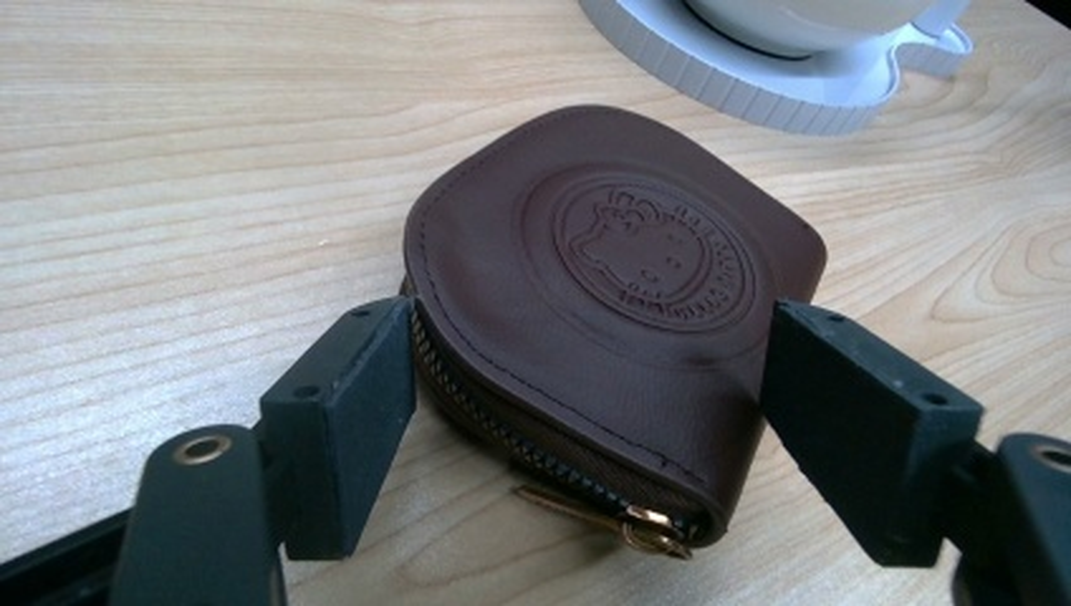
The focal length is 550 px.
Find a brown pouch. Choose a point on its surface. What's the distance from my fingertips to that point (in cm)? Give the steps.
Where the fingertips would meet: pixel (582, 339), depth ~ 11.4 cm
Brown pouch: pixel (604, 256), depth ~ 11.9 cm
Forward = object depth - fingertip depth = 11.9 - 11.4 = 0.5 cm
Right of the fingertips ~ 0.5 cm
Down from the fingertips ~ -1.8 cm
Straight-line distance = sqrt(forward**2 + right**2 + down**2) = sqrt(0.5**2 + 0.5**2 + (-1.8)**2) = 1.9 cm
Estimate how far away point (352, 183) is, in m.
0.15
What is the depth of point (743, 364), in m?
0.11
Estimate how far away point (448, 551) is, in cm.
10.6
